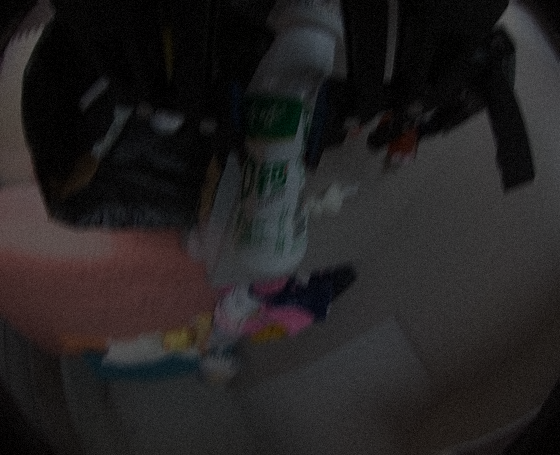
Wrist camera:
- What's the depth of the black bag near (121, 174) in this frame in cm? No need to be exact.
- approximately 36 cm
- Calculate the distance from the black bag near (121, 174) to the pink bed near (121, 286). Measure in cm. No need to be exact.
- approximately 59 cm
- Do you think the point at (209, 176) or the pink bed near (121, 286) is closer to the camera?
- the point at (209, 176)
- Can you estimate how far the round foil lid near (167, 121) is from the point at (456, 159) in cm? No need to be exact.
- approximately 70 cm
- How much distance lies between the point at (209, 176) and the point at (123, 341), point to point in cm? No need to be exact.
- approximately 141 cm
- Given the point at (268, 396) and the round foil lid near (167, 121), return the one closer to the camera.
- the round foil lid near (167, 121)
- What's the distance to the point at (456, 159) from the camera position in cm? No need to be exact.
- approximately 40 cm
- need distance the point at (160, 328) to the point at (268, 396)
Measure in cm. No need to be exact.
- approximately 92 cm
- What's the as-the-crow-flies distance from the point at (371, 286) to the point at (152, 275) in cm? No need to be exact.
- approximately 80 cm
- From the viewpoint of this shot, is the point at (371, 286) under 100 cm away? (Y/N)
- Y
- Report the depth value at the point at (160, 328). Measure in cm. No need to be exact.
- approximately 105 cm
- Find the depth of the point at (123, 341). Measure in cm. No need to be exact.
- approximately 97 cm
